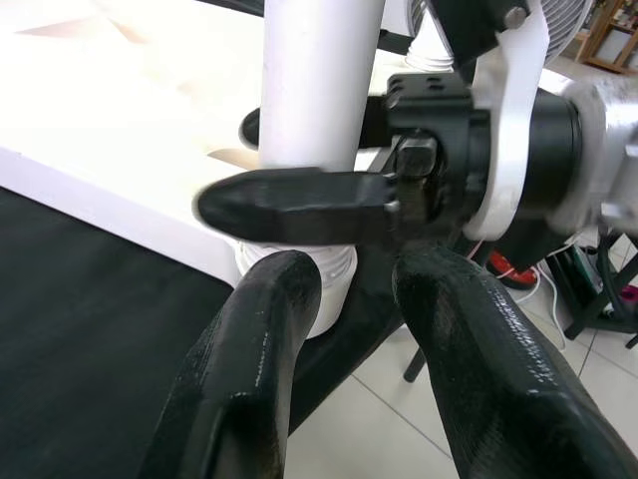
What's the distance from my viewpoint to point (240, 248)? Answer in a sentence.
Point (240, 248) sits 0.196 m from the camera.

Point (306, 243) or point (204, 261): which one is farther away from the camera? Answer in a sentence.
Of point (306, 243) and point (204, 261), the more distant from the viewpoint is point (204, 261).

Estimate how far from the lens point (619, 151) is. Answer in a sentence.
The photo places point (619, 151) at a depth of 0.126 m.

